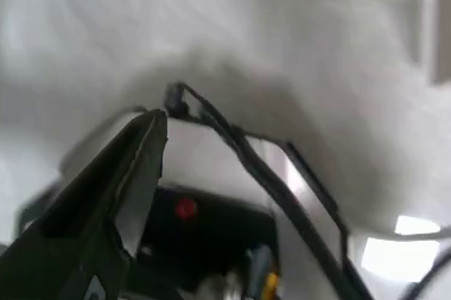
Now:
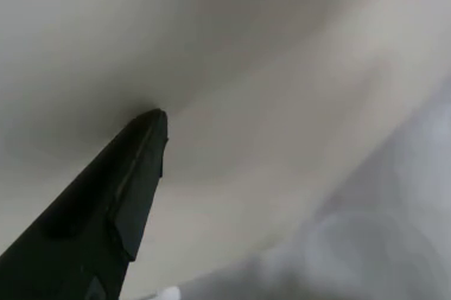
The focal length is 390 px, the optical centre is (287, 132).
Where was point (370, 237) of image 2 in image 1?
[330, 27]
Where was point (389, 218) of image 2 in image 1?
[349, 12]
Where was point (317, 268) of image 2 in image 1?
[279, 51]
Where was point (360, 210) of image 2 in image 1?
[324, 3]
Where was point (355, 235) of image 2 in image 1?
[317, 25]
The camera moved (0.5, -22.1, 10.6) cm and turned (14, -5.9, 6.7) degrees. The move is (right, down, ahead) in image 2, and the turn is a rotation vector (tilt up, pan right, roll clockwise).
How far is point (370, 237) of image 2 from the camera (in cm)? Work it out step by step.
Match in image 1: (330, 27)
Lens distortion: small
Corrected for the turn = (330, 27) rotated by (-14, 5.9, -6.7) degrees = (362, 117)
Disparity in y = 117 - 237 = -120 px
Pixels from centre = 117 - 132 = -15 px
Depth = (focal length * move down - pixels from centre * move ahead) / disparity = (390 * (-22.1) - (-15) * 10.6) / (-120) = (-8619 - (-159)) / (-120) = -8460 / (-120) = 70.5 cm
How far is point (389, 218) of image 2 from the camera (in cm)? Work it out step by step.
Match in image 1: (349, 12)
Lens distortion: small
Corrected for the turn = (349, 12) rotated by (-14, 5.9, -6.7) degrees = (379, 101)
Disparity in y = 101 - 218 = -117 px
Pixels from centre = 101 - 132 = -31 px
Depth = (focal length * move down - pixels from centre * move ahead) / disparity = (390 * (-22.1) - (-31) * 10.6) / (-117) = (-8619 - (-328.6)) / (-117) = -8290.4 / (-117) = 70.9 cm
